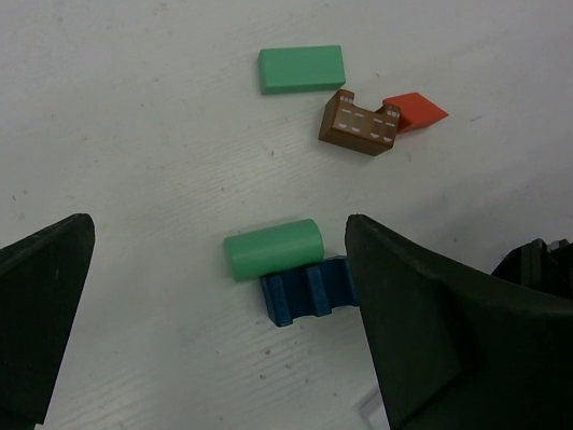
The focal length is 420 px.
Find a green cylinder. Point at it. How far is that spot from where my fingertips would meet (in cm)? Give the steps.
Where the fingertips would meet: pixel (215, 244), depth ≈ 14.8 cm
Green cylinder: pixel (261, 252), depth ≈ 25.9 cm
Forward = object depth - fingertip depth = 25.9 - 14.8 = 11.1 cm
Right of the fingertips ≈ 2.2 cm
Down from the fingertips ≈ 2.4 cm
Straight-line distance = √(forward² + right² + down²) = √(11.1² + 2.2² + 2.4²) = 11.6 cm
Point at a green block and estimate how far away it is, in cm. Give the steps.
Location: (292, 69)
Opposite edges: (260, 72), (344, 66)
Size in pixels = √((344 - 260)² + (72 - 66)²) = 84 px
Actual size ≈ 6.1 cm
Depth = focal length × actual size / size in pixels = 420 × 6.1 / 84 = 30.5 cm
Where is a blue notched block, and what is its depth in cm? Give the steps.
Location: (311, 289)
Opposite edges: (303, 267), (315, 314)
Size in pixels = √((315 - 303)² + (314 - 267)²) = 49 px
Actual size ≈ 3.0 cm
Depth = focal length × actual size / size in pixels = 420 × 3.0 / 49 = 25.7 cm
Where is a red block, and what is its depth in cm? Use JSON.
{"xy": [421, 112], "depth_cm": 29.4}
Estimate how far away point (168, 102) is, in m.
0.30
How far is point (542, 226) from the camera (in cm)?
31.8
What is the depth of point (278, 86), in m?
0.29
